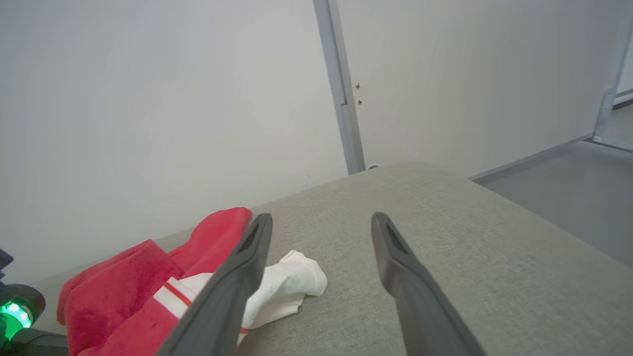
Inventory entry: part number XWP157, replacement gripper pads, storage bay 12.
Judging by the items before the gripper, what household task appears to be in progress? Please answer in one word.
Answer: Laundry
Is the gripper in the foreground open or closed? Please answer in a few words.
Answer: The gripper is open.
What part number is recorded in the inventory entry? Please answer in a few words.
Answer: Part number XWP157
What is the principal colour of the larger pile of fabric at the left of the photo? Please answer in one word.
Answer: Red
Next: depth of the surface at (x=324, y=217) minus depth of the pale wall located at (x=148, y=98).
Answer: -12 centimetres
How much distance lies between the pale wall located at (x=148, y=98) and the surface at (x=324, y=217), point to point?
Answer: 41 centimetres
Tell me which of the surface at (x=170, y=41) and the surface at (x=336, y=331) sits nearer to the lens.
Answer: the surface at (x=336, y=331)
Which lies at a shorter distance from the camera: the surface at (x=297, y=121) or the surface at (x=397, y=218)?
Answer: the surface at (x=397, y=218)
